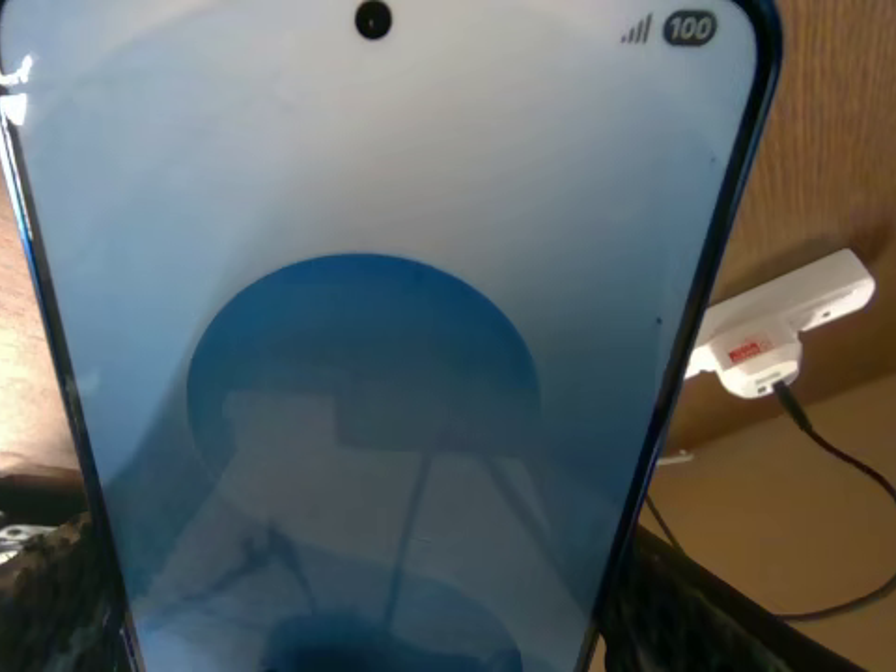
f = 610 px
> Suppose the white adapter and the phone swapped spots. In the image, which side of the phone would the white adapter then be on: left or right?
Left
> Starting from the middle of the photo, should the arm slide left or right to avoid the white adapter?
Left
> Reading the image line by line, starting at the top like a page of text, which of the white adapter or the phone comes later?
The white adapter
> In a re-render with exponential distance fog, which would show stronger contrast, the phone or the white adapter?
The phone
